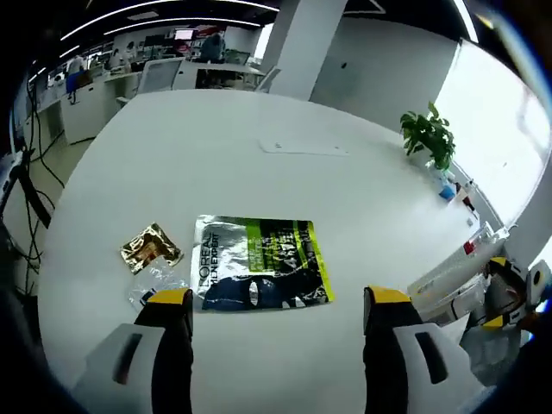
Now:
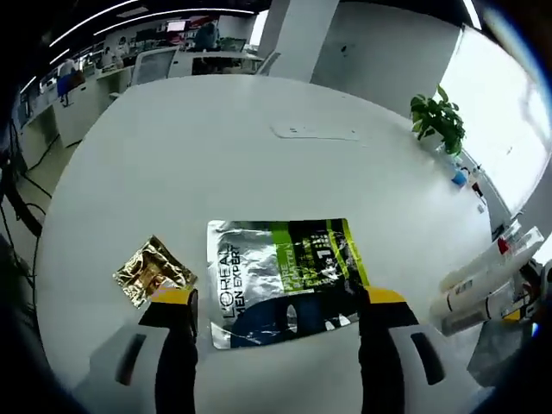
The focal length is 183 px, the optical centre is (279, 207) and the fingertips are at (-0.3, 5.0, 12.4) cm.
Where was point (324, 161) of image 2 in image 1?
[302, 173]
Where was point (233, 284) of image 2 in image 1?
[210, 261]
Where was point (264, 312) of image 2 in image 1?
[232, 285]
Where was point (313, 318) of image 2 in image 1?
[271, 295]
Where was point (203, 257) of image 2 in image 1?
[190, 240]
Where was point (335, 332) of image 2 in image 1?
[291, 311]
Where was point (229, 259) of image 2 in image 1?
[209, 243]
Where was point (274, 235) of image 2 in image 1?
[248, 229]
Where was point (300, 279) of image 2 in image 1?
[264, 264]
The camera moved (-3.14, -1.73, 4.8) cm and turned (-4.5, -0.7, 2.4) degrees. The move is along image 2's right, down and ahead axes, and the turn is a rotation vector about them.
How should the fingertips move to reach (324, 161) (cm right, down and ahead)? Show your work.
Match in image 1: (302, 173)
Lens distortion: too large to triangulate
Depth by eye ≈ 29.9 cm
Right of the camera ≈ 7.7 cm
Down from the camera ≈ -7.7 cm
From the fingertips = (right, down, depth) - fingertips = (7.7, -7.7, 29.9) - (-0.3, 5.0, 12.4) = (8.0, -12.7, 17.5) cm
Between the fingers? no
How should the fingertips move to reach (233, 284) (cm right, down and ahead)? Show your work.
Match in image 1: (210, 261)
Lens distortion: small
Without the rotation = (210, 261) rotated by (4.5, 0.7, -2.4) degrees = (216, 248)
Disparity in y = 248 - 284 = -36 px
Pixels from centre = 248 - 207 = 41 px
Depth = (focal length · move down - pixels from centre · move ahead) / disparity = (183 · (-1.73) - 41 · 4.8) / (-36) = (-316.59 - 196.8) / (-36) = -513.39 / (-36) = 14.3 cm
Right of the camera ≈ -3.9 cm
Down from the camera ≈ 6.6 cm
From the fingertips = (right, down, depth) - fingertips = (-3.9, 6.6, 14.3) - (-0.3, 5.0, 12.4) = (-3.6, 1.6, 1.9) cm
Between the fingers? no
